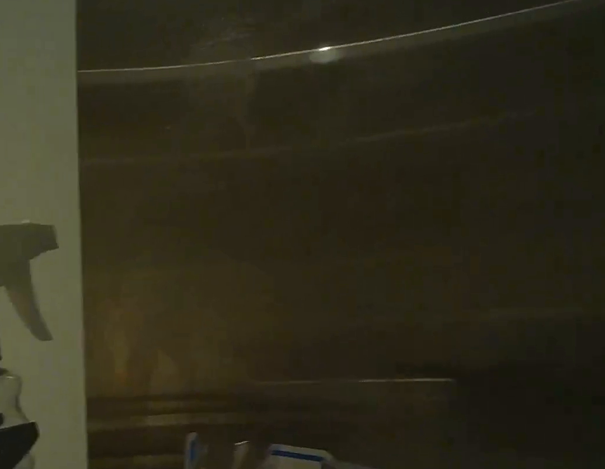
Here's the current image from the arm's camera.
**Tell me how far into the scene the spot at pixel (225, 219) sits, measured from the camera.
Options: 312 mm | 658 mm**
312 mm

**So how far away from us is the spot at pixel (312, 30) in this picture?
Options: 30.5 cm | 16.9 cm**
30.5 cm

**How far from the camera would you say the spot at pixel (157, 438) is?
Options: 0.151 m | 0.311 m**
0.311 m

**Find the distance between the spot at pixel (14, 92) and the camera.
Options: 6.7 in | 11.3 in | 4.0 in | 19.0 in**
19.0 in

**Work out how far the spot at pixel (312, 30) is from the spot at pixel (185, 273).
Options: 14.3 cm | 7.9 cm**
14.3 cm

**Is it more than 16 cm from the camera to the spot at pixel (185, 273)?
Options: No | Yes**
Yes

